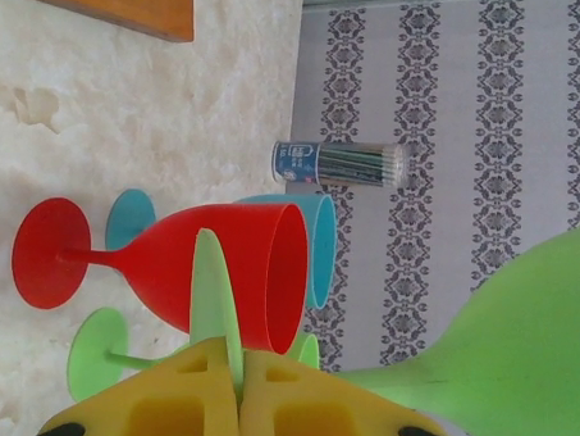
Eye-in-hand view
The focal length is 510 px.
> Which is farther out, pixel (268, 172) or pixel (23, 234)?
pixel (268, 172)
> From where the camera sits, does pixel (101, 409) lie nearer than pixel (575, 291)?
yes
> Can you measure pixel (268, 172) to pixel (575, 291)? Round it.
27 inches
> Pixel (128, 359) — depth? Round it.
15 inches
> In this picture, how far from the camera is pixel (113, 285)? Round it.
16 inches
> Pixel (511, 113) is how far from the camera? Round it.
34 inches
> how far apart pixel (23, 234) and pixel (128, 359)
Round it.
6 inches
